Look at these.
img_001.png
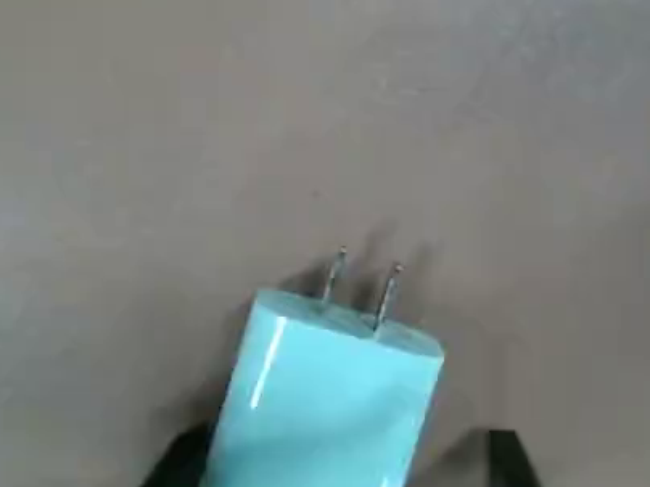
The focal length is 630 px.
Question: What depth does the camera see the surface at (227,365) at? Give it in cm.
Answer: 15.6

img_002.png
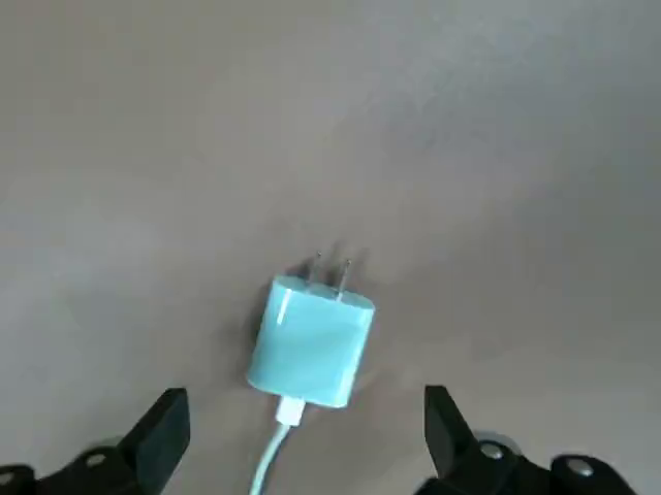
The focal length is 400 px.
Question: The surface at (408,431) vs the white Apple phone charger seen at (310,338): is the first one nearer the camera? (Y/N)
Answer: N

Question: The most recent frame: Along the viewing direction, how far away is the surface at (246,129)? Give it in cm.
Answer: 17.1

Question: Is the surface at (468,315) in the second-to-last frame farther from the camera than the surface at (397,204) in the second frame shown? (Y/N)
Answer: N

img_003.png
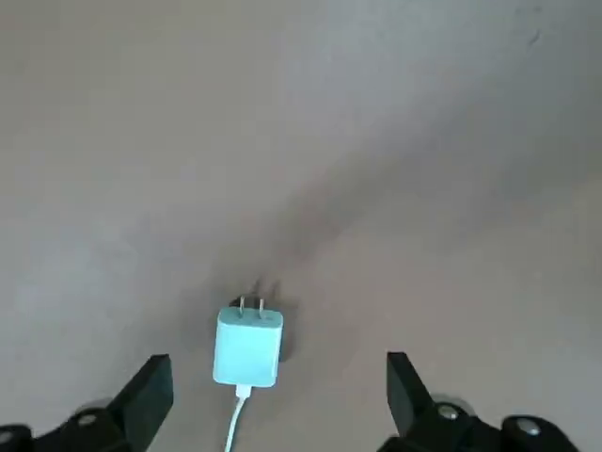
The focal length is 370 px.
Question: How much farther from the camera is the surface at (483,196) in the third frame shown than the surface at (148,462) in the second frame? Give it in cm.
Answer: 13.3

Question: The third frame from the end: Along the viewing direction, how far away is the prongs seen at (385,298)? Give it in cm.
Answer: 14.0

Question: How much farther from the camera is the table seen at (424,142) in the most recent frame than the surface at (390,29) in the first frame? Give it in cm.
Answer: 8.8

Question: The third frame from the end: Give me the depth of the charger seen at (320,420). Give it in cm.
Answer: 13.0

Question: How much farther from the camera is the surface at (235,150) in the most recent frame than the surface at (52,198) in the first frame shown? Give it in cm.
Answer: 7.9

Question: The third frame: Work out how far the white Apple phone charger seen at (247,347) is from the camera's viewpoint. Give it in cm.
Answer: 23.2

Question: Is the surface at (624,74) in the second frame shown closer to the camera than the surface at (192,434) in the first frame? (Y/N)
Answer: N

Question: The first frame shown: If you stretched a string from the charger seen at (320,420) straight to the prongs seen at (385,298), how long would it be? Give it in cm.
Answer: 3.0

